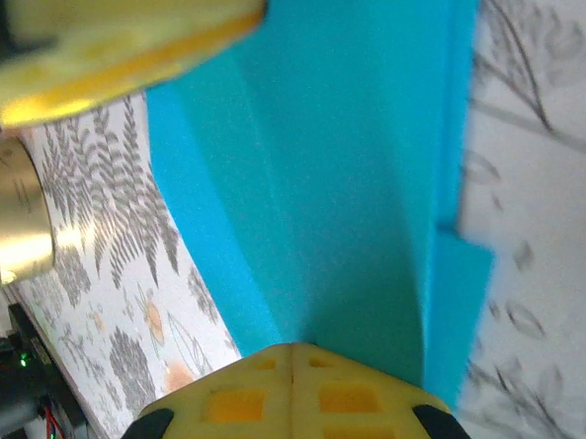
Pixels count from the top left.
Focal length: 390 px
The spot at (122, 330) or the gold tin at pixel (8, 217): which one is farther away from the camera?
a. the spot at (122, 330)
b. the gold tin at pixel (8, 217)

b

